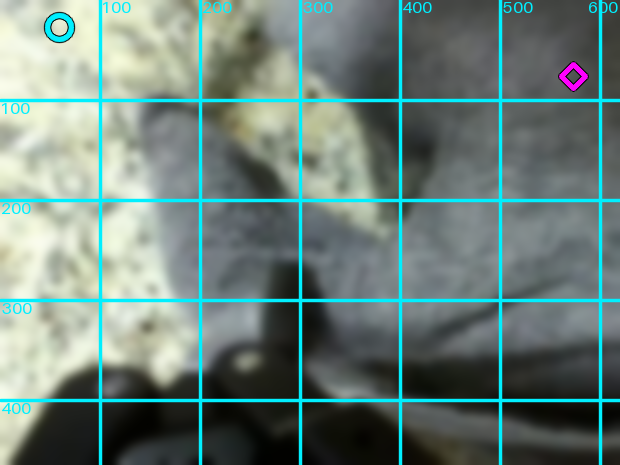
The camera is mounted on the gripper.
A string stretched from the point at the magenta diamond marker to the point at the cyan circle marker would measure 8.4 inches.
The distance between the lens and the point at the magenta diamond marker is 6.2 inches.
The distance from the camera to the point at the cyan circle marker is 12.1 inches.
